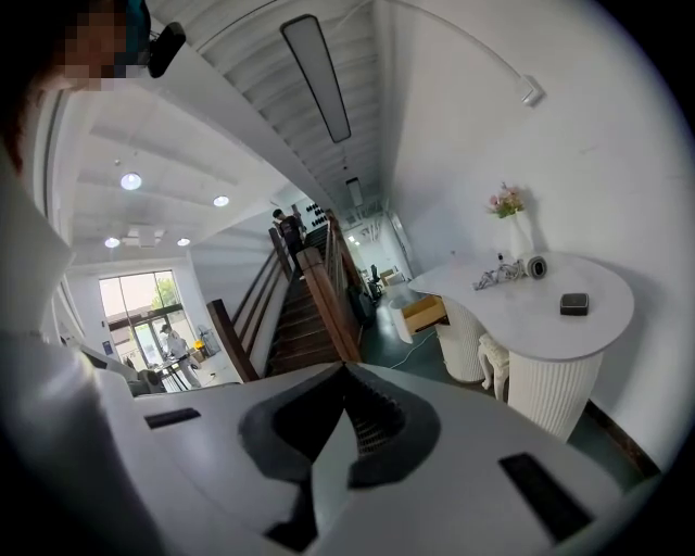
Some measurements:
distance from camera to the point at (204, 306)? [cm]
I'd estimate 157.0 centimeters.
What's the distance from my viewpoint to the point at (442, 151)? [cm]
Somewhere near 87.6 centimeters.
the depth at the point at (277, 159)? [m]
About 1.424 meters from the camera.
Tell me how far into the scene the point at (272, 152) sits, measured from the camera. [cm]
130.9 centimeters.
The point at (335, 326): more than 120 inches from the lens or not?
no
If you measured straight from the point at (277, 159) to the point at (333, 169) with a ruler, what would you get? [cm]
114.3 centimeters or so.
